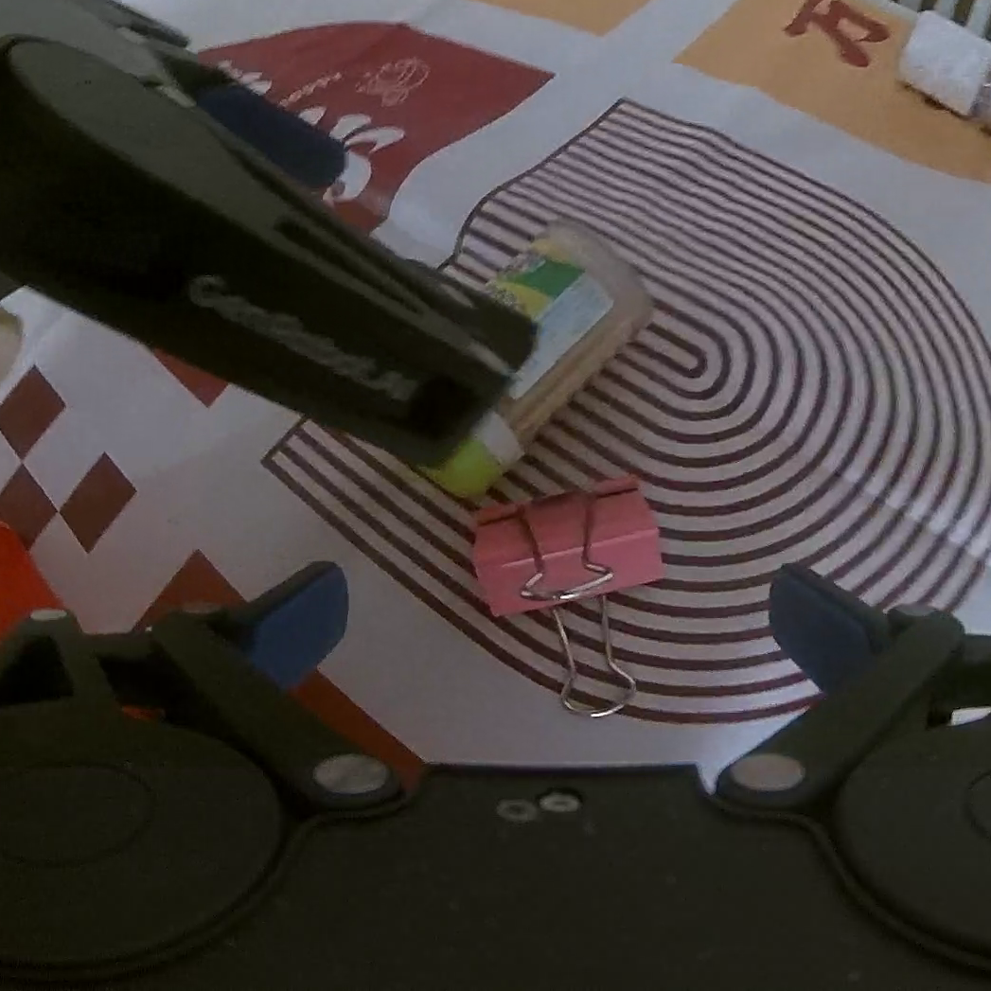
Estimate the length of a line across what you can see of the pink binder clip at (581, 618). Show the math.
True span ≈ 6.5 cm
Edge pixels: (554, 496), (604, 717)
Span in the image = √((604 − 554)² + (717 − 496)²) = 227 px
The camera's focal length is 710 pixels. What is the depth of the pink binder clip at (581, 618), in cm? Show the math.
Depth = focal length × true span ÷ span in the image = 710 × 6.5 ÷ 227 = 20.3 cm
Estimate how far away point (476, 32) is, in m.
0.336
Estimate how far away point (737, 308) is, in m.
0.240
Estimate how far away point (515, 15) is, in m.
0.341
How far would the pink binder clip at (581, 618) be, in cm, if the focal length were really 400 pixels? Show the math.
Depth = focal length × true span ÷ span in the image = 400 × 6.5 ÷ 227 = 11.5 cm
